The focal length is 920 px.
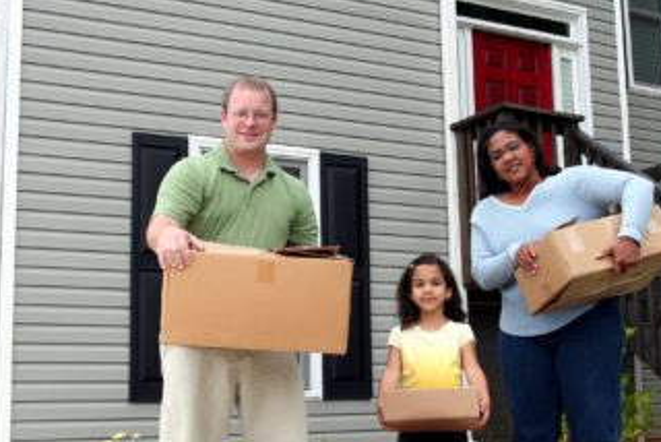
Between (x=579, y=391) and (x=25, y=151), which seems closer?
(x=579, y=391)

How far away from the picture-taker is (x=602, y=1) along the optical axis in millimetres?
8473

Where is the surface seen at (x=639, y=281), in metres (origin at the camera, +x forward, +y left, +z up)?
(3.13, -1.05, -0.21)

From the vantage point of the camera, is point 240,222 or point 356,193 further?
point 356,193

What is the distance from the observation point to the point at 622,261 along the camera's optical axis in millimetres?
2955

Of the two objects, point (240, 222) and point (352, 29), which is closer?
point (240, 222)

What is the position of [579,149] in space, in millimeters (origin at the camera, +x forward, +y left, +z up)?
(6913, -1852, 525)

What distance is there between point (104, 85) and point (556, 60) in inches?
168

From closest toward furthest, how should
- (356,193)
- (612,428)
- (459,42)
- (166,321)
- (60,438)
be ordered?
(166,321), (612,428), (60,438), (356,193), (459,42)

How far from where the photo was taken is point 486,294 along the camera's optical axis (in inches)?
280

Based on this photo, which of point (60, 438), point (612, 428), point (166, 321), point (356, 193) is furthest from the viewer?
point (356, 193)

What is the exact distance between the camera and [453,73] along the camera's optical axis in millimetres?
6943

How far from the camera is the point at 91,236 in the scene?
217 inches

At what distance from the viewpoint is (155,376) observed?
5.49m

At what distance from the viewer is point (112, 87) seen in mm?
5751

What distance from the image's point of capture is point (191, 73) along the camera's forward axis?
238 inches

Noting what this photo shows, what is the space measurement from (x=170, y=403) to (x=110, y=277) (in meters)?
2.95

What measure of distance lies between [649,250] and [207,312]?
4.91 ft

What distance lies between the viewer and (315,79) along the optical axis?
6452mm

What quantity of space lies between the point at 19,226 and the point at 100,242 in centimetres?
48

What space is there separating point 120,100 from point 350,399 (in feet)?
8.00

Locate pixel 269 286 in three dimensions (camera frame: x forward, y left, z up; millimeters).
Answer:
(2600, 174, -186)

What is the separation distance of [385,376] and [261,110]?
936 mm
